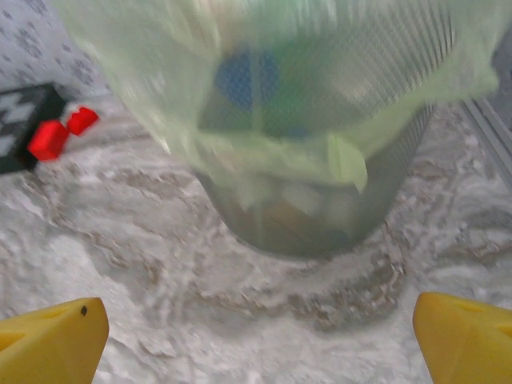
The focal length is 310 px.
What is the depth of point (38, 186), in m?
0.457
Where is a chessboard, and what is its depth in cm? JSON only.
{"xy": [26, 107], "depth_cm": 51.8}
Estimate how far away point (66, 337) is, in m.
0.076
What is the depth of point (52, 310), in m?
0.082
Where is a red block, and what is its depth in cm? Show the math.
Location: (50, 138)
Endpoints: (39, 159), (59, 122)
Size in the image = sqrt((59 - 39)**2 + (159 - 122)**2) = 42 px
Real size ~ 6.7 cm
Depth = focal length * real size / size in the image = 310 * 6.7 / 42 = 49.5 cm
